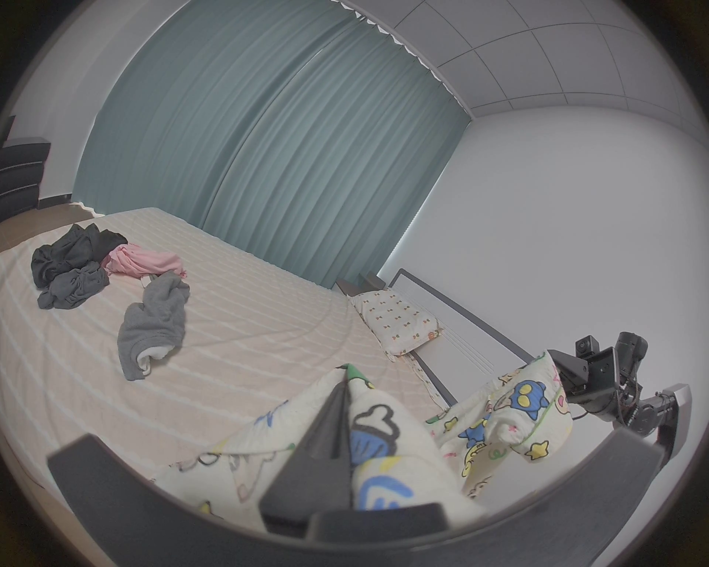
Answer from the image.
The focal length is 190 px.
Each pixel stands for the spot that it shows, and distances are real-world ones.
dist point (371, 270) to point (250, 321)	1.5 m
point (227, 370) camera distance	0.4 m
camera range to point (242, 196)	1.3 m
